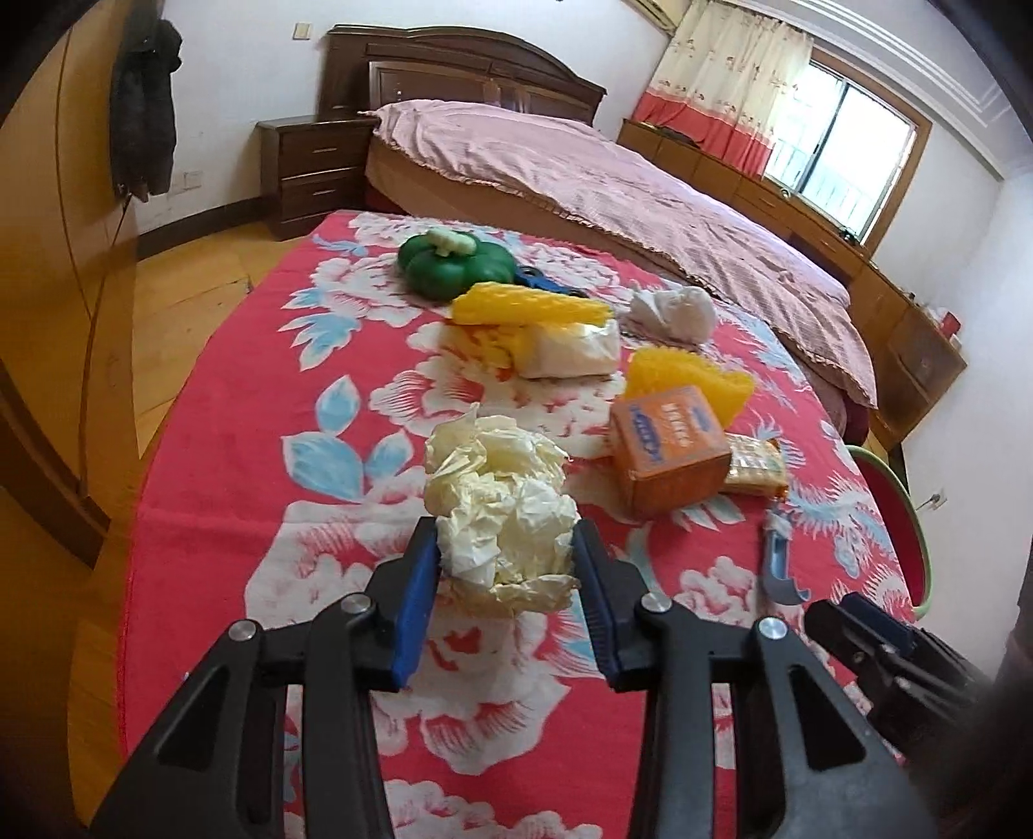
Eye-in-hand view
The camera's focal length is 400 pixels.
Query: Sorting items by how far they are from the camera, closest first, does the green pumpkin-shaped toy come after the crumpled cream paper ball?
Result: Yes
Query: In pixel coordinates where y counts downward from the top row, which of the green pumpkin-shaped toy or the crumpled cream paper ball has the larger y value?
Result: The crumpled cream paper ball
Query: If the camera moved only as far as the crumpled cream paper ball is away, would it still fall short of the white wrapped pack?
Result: Yes
